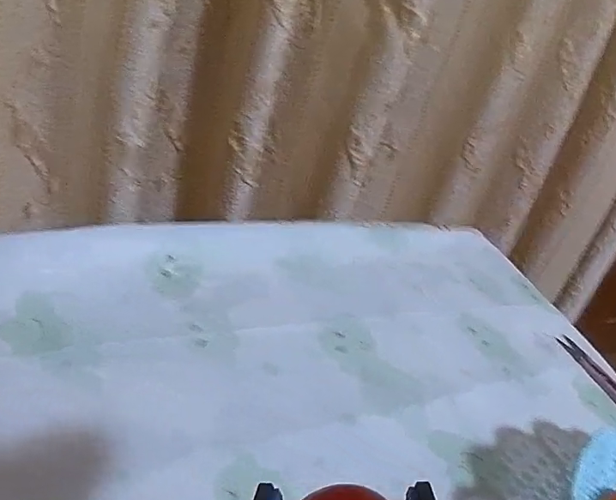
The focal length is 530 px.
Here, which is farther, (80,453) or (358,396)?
(358,396)

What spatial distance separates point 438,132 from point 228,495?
69.5 cm

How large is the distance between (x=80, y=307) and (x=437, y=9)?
63.1 cm

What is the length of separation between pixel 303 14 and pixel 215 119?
18.3 cm

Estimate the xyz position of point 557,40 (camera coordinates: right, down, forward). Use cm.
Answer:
(38.8, -36.1, 74.7)

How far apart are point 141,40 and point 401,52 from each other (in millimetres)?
302

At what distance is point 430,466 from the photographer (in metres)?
0.308

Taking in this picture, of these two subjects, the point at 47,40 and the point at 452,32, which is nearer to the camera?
the point at 47,40

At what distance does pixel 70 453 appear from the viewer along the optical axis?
25.6cm

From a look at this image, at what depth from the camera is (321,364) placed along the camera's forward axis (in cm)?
36.5

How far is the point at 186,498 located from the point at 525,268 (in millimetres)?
901

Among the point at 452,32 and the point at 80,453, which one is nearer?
the point at 80,453

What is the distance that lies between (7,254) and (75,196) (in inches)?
10.08

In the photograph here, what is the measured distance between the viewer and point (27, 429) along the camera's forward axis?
0.261 meters

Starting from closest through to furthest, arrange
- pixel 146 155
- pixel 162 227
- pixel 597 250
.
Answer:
pixel 162 227 < pixel 146 155 < pixel 597 250

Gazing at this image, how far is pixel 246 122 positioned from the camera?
1.938 feet

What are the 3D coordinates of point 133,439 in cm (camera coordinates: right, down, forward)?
(-10.1, 10.4, 27.5)

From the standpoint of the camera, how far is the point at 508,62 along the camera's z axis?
0.715 metres

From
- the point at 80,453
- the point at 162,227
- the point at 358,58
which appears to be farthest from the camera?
the point at 358,58

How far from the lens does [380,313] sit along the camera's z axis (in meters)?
0.433

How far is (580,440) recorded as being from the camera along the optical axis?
36.2 cm

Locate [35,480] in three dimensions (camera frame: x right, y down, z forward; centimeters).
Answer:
(-14.9, 11.4, 23.5)

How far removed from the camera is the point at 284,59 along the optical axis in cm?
55.8
